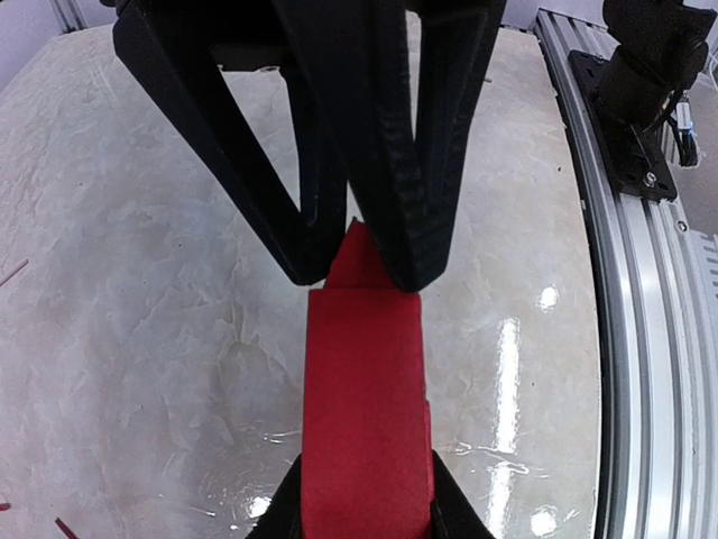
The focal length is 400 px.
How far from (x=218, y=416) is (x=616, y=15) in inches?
15.20

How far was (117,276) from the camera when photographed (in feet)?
0.753

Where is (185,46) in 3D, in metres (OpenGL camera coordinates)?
(-0.036, 0.046, -0.068)

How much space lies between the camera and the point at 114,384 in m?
0.197

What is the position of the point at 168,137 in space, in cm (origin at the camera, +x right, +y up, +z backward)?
(-15.7, 10.9, -28.8)

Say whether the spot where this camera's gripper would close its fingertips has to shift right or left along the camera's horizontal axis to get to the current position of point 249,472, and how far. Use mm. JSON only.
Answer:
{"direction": "left", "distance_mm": 58}

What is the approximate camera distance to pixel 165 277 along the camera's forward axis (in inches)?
9.04

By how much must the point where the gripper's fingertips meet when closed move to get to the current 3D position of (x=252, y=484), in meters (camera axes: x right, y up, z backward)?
(-0.056, -0.058, -0.083)

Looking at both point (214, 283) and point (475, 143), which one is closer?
point (214, 283)

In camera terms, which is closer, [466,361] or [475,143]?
[466,361]

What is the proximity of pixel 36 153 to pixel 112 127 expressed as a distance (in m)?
0.097

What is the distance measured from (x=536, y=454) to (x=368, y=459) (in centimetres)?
16.2

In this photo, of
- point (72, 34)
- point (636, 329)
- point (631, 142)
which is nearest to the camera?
point (636, 329)

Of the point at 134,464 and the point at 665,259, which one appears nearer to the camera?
the point at 134,464

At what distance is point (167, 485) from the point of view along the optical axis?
6.83 inches

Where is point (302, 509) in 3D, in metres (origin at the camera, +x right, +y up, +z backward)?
(-0.011, -0.046, -0.066)

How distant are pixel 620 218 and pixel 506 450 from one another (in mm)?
195

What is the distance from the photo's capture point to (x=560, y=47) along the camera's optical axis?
0.365m

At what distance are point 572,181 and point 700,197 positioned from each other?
0.149 m

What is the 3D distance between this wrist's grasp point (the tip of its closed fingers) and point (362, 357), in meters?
0.037

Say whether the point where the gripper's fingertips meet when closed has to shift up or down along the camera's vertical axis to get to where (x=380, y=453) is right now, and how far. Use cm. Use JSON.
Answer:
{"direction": "up", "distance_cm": 1.7}

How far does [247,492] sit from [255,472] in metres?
0.012

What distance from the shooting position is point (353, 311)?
0.275ft

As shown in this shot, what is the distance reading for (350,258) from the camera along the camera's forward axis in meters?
0.095

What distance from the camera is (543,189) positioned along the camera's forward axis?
0.265 metres

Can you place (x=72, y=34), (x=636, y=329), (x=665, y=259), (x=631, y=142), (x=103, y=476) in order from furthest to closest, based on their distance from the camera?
(x=72, y=34)
(x=631, y=142)
(x=665, y=259)
(x=636, y=329)
(x=103, y=476)

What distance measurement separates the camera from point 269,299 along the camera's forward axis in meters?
0.224
